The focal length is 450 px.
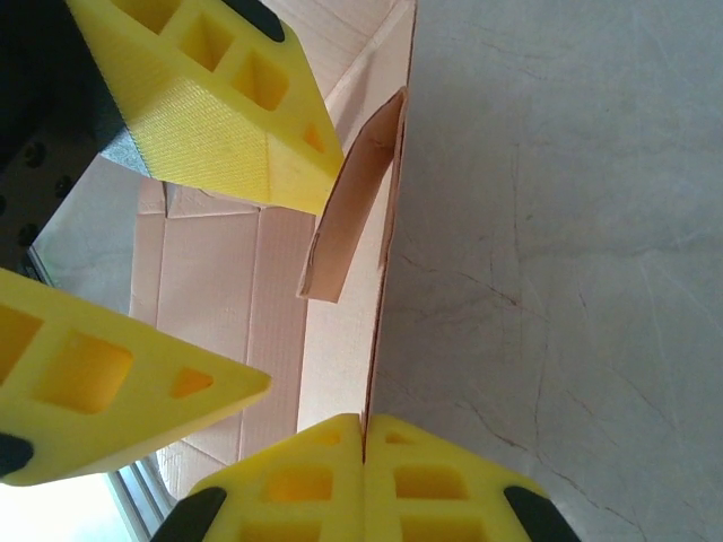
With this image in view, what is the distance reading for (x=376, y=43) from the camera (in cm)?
19.8

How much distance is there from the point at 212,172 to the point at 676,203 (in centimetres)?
13.6

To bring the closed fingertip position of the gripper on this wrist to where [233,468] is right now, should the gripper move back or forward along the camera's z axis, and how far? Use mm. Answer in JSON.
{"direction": "back", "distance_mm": 23}

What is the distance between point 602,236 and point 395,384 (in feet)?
0.339

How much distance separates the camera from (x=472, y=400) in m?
0.177

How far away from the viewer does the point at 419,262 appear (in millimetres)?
189

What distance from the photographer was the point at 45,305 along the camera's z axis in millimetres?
64

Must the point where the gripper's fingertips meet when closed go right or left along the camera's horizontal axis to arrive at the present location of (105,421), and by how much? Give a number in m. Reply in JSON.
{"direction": "left", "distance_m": 0.039}

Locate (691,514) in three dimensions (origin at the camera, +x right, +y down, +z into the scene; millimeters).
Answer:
(104, 75, 136)

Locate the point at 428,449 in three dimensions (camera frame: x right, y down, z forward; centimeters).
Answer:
(1.2, 3.0, 7.4)

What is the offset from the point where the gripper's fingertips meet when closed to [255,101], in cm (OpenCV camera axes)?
(-2.3, -7.2, 0.3)

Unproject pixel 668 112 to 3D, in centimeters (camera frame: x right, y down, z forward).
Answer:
(9.6, -4.9, 13.5)

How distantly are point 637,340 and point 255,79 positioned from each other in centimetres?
13.8

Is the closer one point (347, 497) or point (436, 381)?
point (347, 497)

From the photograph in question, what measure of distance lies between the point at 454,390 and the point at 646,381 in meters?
0.068

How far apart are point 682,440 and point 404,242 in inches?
4.64

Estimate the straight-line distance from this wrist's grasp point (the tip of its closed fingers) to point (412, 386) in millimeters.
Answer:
105

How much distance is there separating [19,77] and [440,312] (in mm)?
152

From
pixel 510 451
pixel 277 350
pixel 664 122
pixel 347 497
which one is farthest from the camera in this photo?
pixel 277 350

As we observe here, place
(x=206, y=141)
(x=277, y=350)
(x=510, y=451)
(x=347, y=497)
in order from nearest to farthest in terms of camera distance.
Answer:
(x=347, y=497)
(x=206, y=141)
(x=510, y=451)
(x=277, y=350)

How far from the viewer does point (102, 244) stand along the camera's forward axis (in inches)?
14.30

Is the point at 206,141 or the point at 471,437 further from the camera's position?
the point at 471,437

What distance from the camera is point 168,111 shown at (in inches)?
3.62

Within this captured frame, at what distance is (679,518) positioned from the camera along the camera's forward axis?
13.8 centimetres

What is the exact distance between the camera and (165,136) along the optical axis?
0.102 metres

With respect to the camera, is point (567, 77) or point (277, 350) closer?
point (567, 77)

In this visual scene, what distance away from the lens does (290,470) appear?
71 mm
